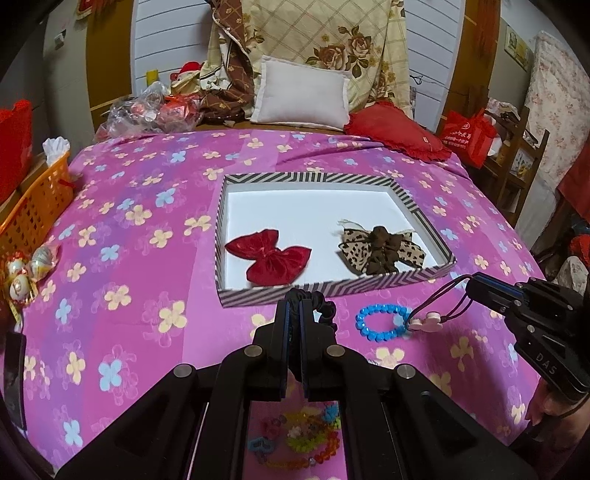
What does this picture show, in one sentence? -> A robot gripper reaches over a bed with a floral cover, where hair bows lie in a shallow box with beaded bracelets nearby.
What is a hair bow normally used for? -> It is used to decorate or hold back hair.
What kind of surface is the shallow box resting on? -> A purple and pink floral bedspread
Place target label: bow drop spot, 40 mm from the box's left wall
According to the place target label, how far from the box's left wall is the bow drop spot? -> 40 mm
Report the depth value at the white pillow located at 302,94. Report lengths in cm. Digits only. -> 76.7
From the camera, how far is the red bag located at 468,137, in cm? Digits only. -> 83.1
